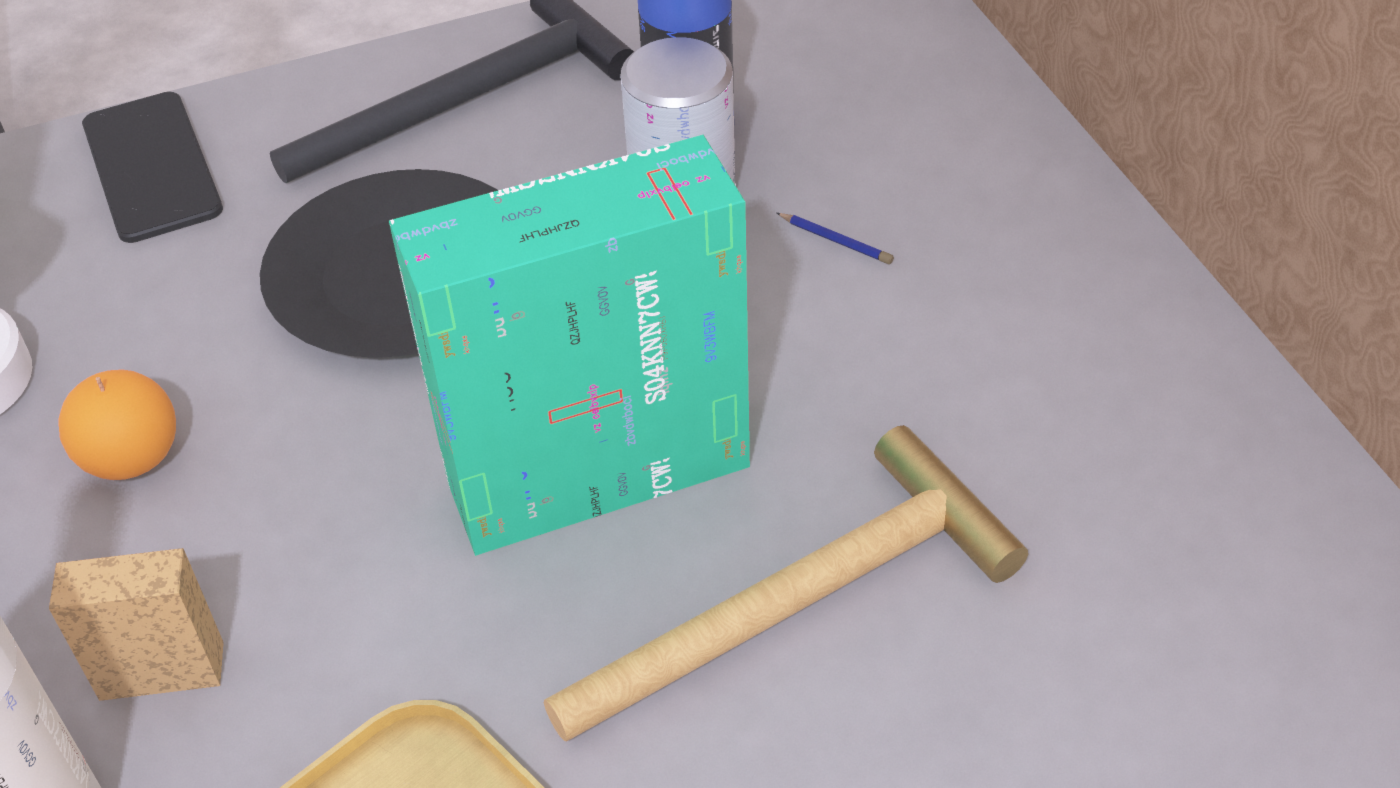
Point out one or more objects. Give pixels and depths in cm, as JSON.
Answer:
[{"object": "phone", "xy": [151, 167], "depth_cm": 122.3}]

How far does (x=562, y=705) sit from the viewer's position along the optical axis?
35.02 inches

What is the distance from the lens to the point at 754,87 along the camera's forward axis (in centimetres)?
127.7

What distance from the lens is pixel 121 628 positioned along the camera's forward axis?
2.902 feet

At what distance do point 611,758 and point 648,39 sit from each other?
51.6 centimetres

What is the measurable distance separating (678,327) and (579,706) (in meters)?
0.208

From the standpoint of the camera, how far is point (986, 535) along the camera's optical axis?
95.5 centimetres

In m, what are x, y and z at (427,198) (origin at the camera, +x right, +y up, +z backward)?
(-0.191, 0.137, -1.188)

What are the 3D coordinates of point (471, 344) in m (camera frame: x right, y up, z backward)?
(-0.117, 0.025, -0.867)

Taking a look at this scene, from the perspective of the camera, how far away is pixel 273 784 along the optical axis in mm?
892

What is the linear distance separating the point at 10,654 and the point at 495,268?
286 millimetres

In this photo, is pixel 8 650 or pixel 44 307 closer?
pixel 8 650

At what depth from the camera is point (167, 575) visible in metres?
0.875

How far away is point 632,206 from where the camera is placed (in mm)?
868

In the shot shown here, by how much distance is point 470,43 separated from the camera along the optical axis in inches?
52.18

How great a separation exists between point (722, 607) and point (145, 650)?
1.014 ft

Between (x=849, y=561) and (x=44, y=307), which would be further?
(x=44, y=307)

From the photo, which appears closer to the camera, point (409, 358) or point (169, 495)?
point (169, 495)
